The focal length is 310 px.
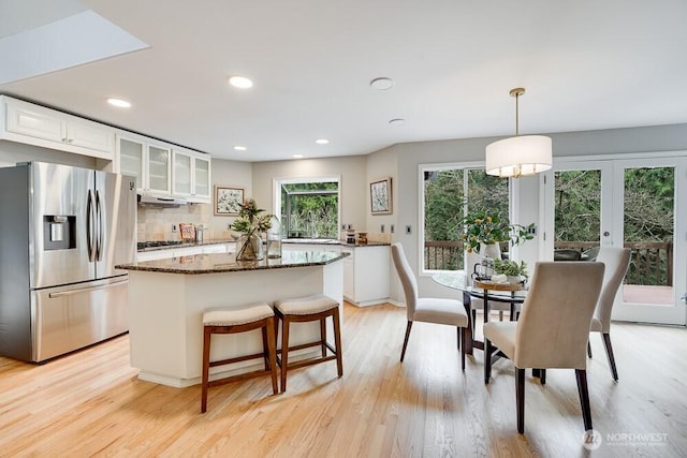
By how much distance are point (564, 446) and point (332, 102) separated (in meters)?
2.91

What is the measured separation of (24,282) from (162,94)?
1.92 m

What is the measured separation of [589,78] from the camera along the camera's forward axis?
7.89 ft

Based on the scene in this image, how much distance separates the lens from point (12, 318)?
2.62 meters

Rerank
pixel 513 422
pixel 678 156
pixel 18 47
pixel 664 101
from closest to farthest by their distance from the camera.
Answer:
pixel 513 422
pixel 18 47
pixel 664 101
pixel 678 156

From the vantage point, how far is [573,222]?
3.82 metres

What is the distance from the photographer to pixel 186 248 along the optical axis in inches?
165

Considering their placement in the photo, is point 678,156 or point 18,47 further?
point 678,156

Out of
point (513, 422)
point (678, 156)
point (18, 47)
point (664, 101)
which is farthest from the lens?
point (678, 156)

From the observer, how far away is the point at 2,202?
8.57ft

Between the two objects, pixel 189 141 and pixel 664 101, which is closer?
pixel 664 101

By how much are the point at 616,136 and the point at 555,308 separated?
3.26 m

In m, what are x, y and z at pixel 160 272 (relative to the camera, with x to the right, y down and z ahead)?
(-1.27, 0.31, 2.16)

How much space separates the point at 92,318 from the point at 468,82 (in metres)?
3.91

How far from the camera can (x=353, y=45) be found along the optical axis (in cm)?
194

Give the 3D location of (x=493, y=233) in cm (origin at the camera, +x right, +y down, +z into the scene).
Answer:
(123, 4, 254)

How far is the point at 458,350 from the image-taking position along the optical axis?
2834 mm

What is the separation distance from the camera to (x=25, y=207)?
2.51 meters

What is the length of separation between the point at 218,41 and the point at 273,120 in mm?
1482

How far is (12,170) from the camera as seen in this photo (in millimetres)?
2570

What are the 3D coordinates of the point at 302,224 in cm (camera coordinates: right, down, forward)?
(-76, -8, 569)

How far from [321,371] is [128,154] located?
3.38 m

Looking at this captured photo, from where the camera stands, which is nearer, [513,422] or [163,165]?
[513,422]
